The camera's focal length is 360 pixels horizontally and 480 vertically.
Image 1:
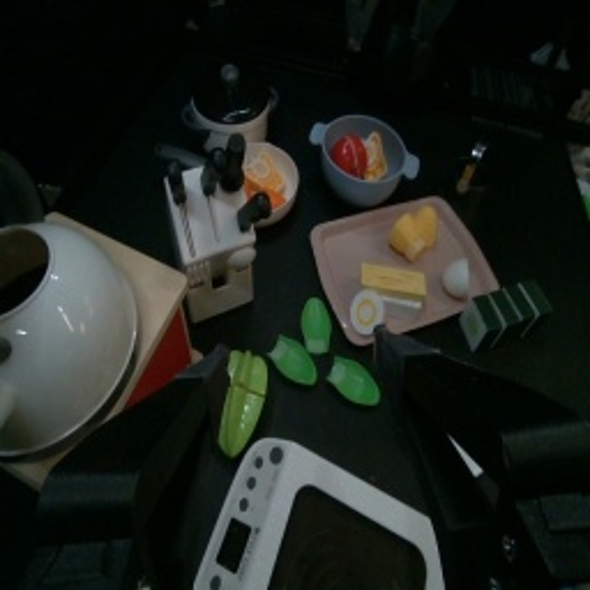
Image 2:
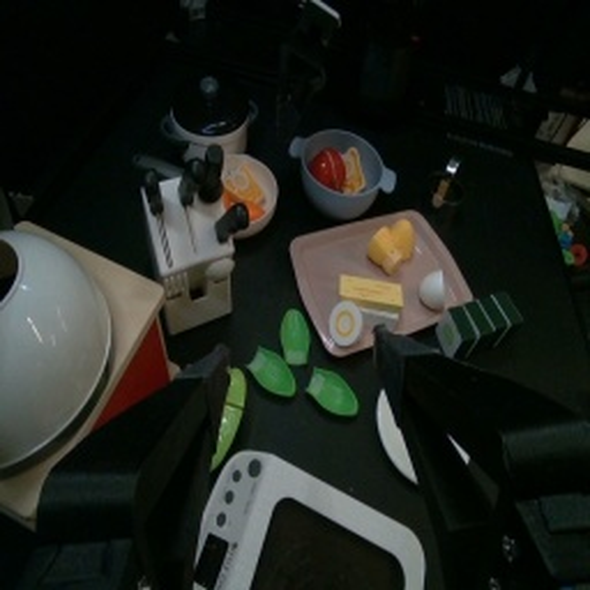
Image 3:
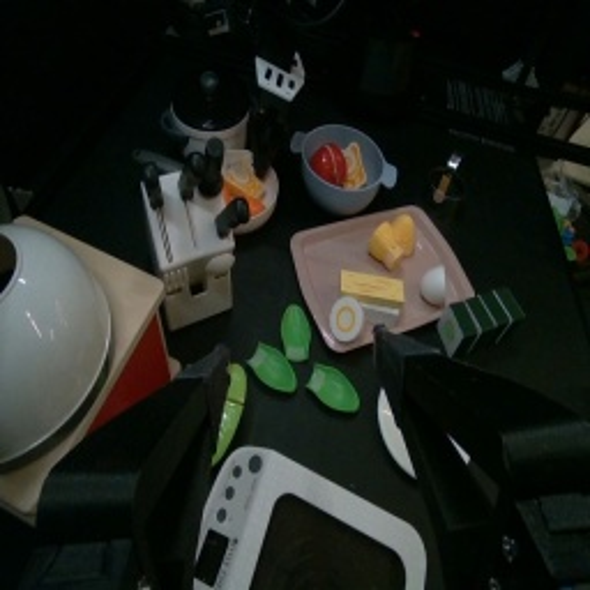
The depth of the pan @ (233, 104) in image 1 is 54.3cm.
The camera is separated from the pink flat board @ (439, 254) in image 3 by 51.6cm.
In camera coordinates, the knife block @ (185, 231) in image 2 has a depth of 32.3cm.
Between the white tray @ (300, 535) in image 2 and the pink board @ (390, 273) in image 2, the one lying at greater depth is the pink board.
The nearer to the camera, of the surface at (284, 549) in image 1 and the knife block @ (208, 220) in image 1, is the surface at (284, 549) in image 1.
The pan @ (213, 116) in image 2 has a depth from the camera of 54.4cm.
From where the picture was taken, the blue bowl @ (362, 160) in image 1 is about 54.2cm away.
